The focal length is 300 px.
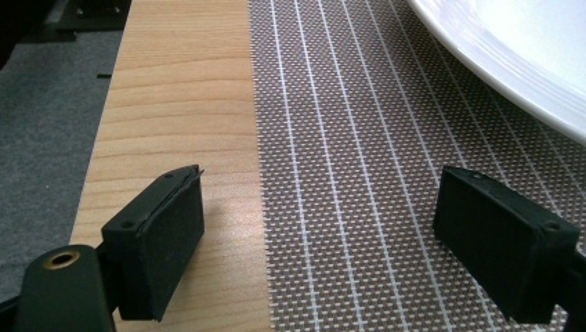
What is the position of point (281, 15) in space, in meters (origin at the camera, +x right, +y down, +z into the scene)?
(-0.007, -0.083, 0.165)

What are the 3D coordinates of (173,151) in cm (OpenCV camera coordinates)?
(-5.0, -0.6, 12.5)

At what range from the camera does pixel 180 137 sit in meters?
0.128

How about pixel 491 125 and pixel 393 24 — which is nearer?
pixel 491 125

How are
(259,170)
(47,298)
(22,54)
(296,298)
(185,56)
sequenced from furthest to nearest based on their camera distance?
(22,54)
(185,56)
(259,170)
(296,298)
(47,298)

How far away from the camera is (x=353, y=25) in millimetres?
159

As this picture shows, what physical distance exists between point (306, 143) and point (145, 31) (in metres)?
0.108

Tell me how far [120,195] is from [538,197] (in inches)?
6.34

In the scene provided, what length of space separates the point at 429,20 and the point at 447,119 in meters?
0.050

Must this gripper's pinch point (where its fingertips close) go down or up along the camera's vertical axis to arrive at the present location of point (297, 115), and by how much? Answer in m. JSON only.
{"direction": "up", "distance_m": 0.030}

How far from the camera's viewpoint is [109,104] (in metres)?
0.136

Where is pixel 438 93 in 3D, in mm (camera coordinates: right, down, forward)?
(68, -34, 138)

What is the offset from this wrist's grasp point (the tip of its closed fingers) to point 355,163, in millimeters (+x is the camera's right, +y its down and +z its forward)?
(16, -8, 7)

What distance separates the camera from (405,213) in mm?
112

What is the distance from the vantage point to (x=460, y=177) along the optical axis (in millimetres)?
83

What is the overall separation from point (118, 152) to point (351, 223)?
0.099m

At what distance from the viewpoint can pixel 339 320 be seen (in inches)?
3.75

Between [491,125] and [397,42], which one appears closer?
[491,125]

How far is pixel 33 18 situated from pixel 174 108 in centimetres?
140.5

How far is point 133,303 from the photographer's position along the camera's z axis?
2.56 inches

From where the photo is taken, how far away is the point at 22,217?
79.2 cm

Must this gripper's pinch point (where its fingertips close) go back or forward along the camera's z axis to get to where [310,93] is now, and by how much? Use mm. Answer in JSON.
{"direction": "forward", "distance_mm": 25}

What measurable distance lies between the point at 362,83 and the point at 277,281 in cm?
9.4

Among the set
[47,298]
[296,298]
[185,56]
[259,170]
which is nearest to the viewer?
[47,298]

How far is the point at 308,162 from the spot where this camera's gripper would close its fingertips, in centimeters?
1.2

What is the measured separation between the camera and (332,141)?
0.125m

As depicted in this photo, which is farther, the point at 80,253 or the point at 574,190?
the point at 574,190
